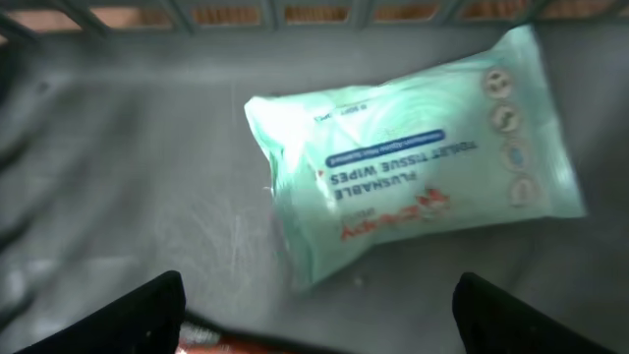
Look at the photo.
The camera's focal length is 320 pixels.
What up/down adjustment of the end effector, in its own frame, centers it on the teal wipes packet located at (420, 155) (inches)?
It's 1.0 in up.

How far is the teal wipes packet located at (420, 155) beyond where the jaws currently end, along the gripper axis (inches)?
Still 1.8 in.

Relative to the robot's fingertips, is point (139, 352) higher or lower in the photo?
Point (139, 352) is lower in the photo.

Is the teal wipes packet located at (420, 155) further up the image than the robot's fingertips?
Yes.

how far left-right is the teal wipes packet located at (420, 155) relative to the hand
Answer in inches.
Roughly 1.6 in to the right for the teal wipes packet located at (420, 155).

